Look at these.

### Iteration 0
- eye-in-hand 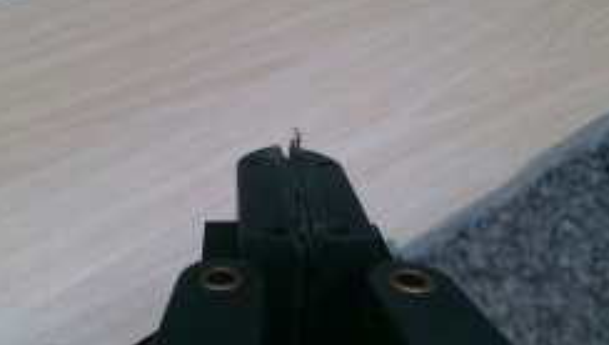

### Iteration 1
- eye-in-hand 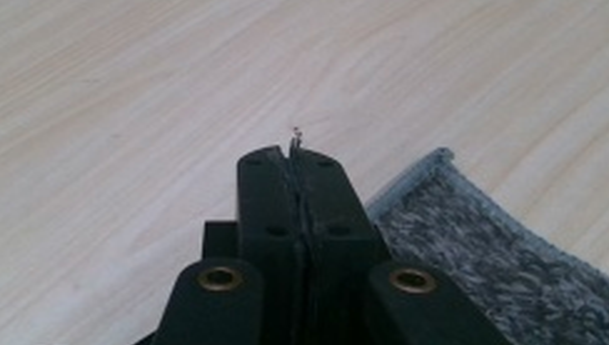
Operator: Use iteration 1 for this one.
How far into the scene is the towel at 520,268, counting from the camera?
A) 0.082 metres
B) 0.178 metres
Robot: B
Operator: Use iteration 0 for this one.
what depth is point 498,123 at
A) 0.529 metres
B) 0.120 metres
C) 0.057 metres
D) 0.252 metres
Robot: D
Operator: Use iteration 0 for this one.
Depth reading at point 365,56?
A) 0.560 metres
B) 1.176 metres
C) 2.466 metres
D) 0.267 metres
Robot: D
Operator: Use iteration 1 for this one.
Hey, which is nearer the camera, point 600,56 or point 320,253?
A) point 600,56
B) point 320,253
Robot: B
